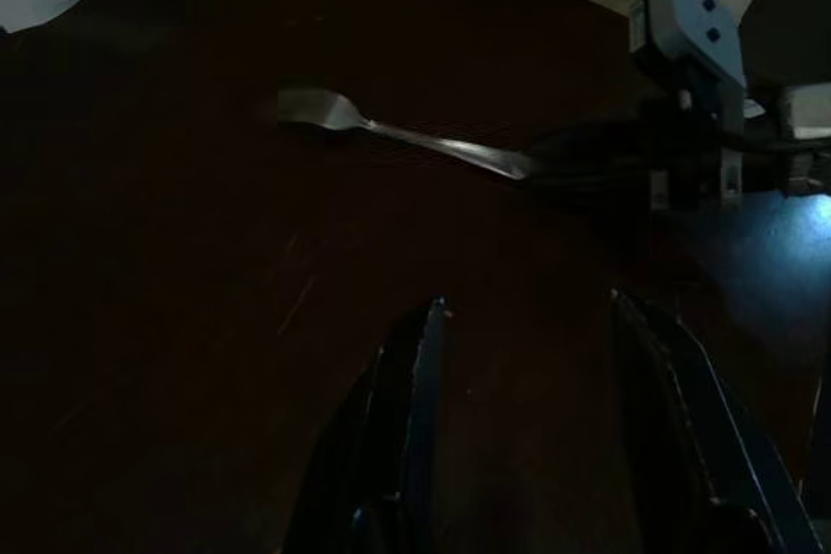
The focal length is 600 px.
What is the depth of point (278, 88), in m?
0.351
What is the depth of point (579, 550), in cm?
22.5
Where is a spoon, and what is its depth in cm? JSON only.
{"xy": [329, 110], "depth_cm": 33.7}
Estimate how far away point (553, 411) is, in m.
0.254
